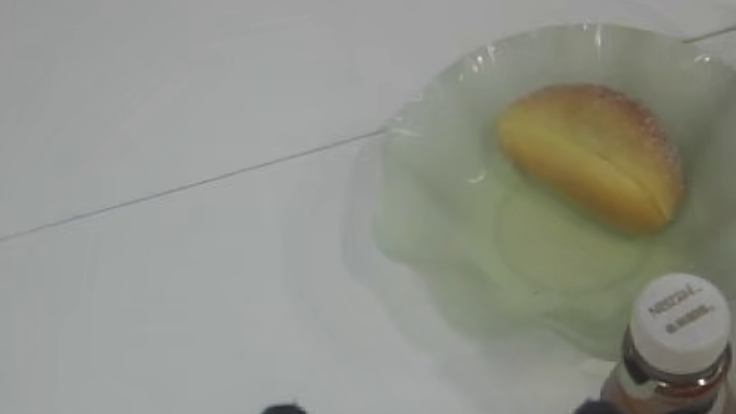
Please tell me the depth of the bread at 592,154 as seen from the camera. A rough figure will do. Approximately 47 centimetres.
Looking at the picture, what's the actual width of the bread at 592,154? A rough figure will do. Approximately 6 centimetres.
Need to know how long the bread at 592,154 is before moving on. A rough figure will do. Approximately 11 centimetres.
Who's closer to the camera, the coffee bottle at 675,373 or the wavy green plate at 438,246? The coffee bottle.
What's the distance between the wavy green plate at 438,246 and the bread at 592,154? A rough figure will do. Approximately 10 centimetres.
